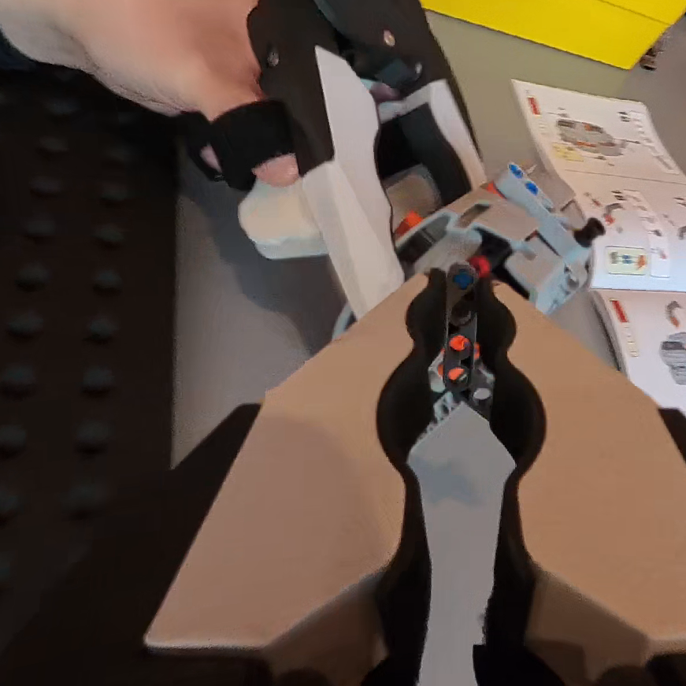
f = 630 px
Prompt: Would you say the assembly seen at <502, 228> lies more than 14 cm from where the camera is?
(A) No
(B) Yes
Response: B

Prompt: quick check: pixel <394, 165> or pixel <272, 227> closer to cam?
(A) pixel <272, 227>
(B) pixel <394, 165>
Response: A

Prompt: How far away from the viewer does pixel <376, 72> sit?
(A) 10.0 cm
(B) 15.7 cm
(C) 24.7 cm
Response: C

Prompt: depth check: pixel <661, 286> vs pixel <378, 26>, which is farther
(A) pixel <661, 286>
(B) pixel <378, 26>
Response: A

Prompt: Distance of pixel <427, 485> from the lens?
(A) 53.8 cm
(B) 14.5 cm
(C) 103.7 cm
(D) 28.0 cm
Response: D

